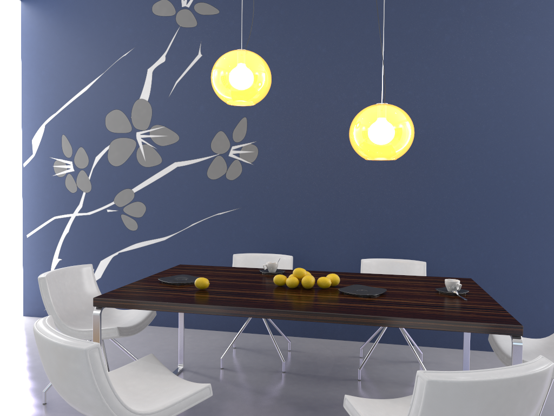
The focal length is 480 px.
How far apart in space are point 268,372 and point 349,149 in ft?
6.54

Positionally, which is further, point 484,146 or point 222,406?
point 484,146

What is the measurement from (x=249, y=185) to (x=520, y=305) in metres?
2.54

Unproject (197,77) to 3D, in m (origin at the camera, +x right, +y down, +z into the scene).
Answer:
(-0.75, -1.22, 4.49)

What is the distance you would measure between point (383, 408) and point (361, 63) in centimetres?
307

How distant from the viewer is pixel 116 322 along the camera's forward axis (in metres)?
3.16

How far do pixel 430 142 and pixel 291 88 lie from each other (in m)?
1.30

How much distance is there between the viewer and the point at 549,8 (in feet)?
12.7

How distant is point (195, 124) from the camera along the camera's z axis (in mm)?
4513

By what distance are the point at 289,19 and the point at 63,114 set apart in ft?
7.90

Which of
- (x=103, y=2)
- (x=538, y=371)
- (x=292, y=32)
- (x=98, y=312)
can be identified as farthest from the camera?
(x=103, y=2)

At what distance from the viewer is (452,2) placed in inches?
158

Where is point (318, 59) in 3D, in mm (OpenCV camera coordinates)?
(372, -1319, 4262)

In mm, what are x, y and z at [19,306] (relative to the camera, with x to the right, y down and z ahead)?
(-2848, 1087, 5312)

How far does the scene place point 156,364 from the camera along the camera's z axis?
7.61ft

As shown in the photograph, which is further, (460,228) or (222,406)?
(460,228)

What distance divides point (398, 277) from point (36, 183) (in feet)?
12.3

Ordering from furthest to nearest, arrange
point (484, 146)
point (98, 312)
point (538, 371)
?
point (484, 146) > point (98, 312) > point (538, 371)

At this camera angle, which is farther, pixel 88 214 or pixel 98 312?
pixel 88 214

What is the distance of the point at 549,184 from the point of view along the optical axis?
12.9 feet

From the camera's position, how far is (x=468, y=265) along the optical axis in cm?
407

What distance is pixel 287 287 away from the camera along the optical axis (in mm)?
2790

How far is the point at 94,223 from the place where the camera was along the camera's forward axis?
15.6 feet
